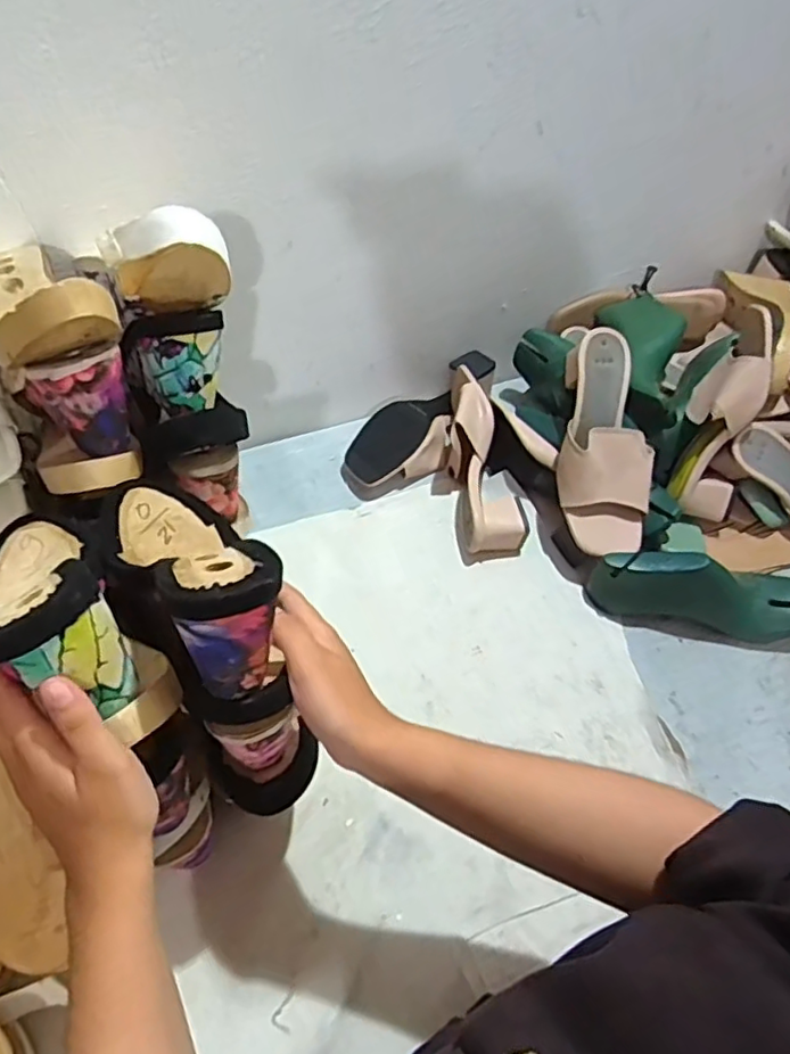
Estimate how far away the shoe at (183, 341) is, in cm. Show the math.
Opposite edges: (156, 208), (202, 452)
Actual size parallel to the image plane ≈ 19.1 cm
Size in the image = sqrt((202 - 156)^2 + (452 - 208)^2) = 248 px
Focal length ≈ 680 px
Distance = focal length * actual size / size in the image = 680 * 19.1 / 248 = 52.4 cm
